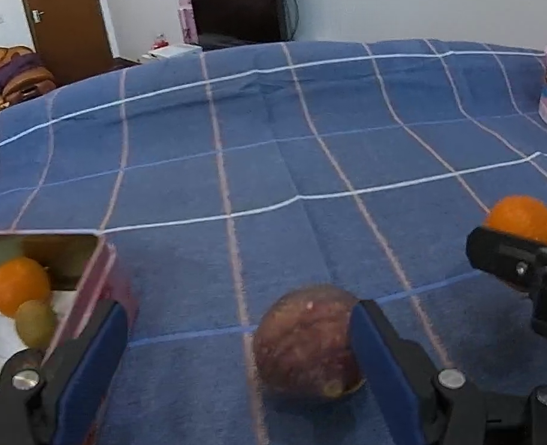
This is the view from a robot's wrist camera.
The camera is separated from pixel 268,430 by 13.4cm.
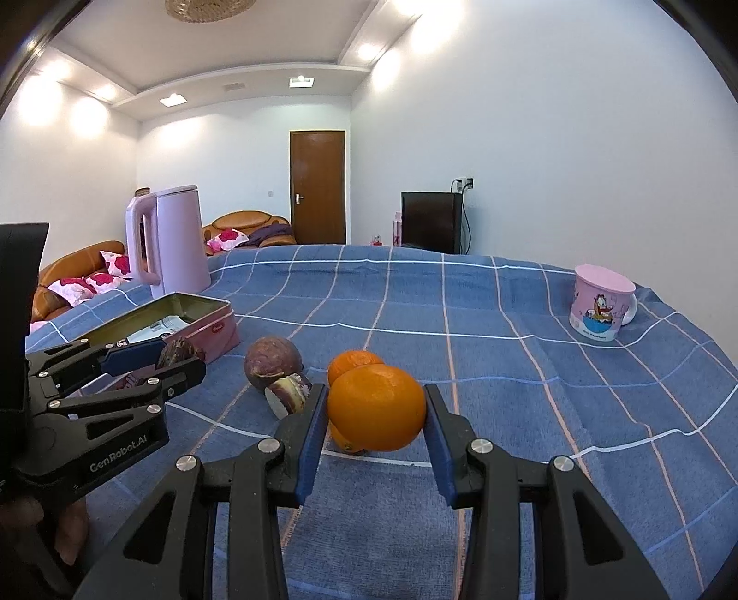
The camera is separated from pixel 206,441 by 16.5cm.
